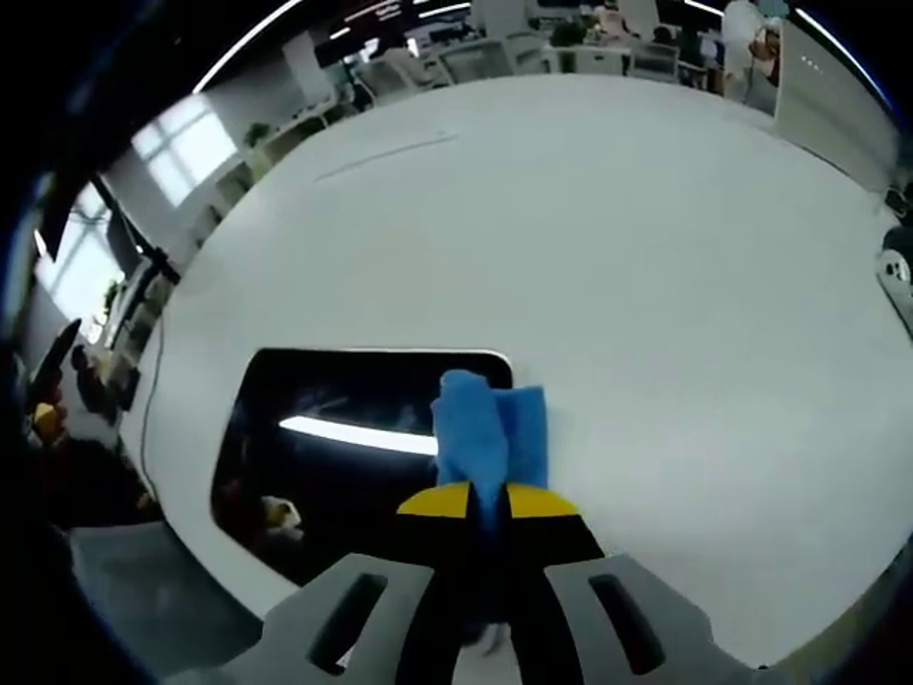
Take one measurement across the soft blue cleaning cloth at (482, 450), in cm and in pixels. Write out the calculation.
True span ≈ 4.2 cm
Edge pixels: (438, 452), (545, 448)
Span in pixels = sqrt((545 - 438)^2 + (452 - 448)^2) = 107 px
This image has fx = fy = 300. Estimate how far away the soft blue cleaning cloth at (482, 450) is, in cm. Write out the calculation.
Distance = focal length * true span / span in pixels = 300 * 4.2 / 107 = 11.8 cm
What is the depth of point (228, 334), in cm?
25.6
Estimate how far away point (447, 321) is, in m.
0.19
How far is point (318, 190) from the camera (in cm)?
39.6
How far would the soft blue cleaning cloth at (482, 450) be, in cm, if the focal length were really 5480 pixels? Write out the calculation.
Distance = focal length * true span / span in pixels = 5480 * 4.2 / 107 = 215.1 cm
